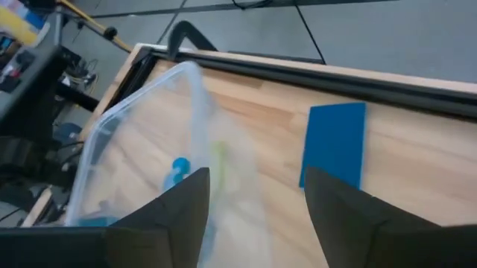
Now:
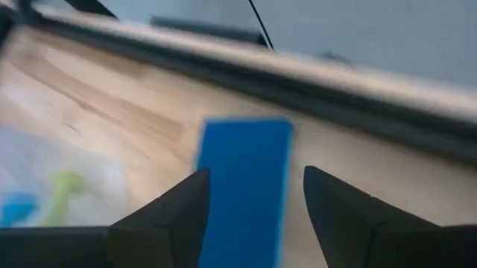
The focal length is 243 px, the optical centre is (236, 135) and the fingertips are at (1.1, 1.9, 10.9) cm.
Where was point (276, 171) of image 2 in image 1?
[359, 131]
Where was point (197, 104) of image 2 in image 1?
[300, 100]
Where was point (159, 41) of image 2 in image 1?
[270, 64]
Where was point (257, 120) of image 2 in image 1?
[345, 105]
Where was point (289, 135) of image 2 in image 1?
[365, 112]
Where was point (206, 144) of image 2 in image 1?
[311, 122]
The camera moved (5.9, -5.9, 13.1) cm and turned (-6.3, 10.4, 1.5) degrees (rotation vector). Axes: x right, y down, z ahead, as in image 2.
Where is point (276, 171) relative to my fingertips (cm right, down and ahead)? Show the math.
In image 1: (359, 131)
Lens distortion: small
Without the rotation = (359, 131) rotated by (6.3, -10.4, -1.5) degrees = (308, 103)
Shift in y = 103 − 171 = -68 px
Pixels from centre = 103 − 135 = -32 px
Depth = (focal length × move down − pixels from centre × move ahead) ÷ shift = (243 × (-5.9) − (-32) × 13.1) ÷ (-68) = (-1433.7 − (-419.2)) ÷ (-68) = -1014.5 ÷ (-68) = 14.9 cm
Right of the camera = (x − centre x) × depth ÷ focal length = (276 − 236) × 14.9 ÷ 243 = 2.5 cm
Down from the camera = (y − centre y) × depth ÷ focal length = (171 − 135) × 14.9 ÷ 243 = 2.2 cm
From the fingertips = (right, down, depth) − fingertips = (2.5, 2.2, 14.9) − (1.1, 1.9, 10.9) = (1.4, 0.3, 4.0) cm
Between the fingers? no
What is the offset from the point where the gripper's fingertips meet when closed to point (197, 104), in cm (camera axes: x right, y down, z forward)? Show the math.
In image 1: (300, 100)
Lens distortion: small
Without the rotation = (300, 100) rotated by (6.3, -10.4, -1.5) degrees = (254, 73)
Shift in x = 254 − 197 = 57 px
Pixels from centre = 254 − 236 = 18 px
Depth = (focal length × move right − pixels from centre × move ahead) ÷ shift = (243 × 5.9 − 18 × 13.1) ÷ 57 = (1433.7 − 235.8) ÷ 57 = 1197.9 ÷ 57 = 21.0 cm
Right of the camera = (x − centre x) × depth ÷ focal length = (197 − 236) × 21.0 ÷ 243 = -3.4 cm
Down from the camera = (y − centre y) × depth ÷ focal length = (104 − 135) × 21.0 ÷ 243 = -2.7 cm
From the fingertips = (right, down, depth) − fingertips = (-3.4, -2.7, 21.0) − (1.1, 1.9, 10.9) = (-4.5, -4.6, 10.1) cm
Between the fingers? no
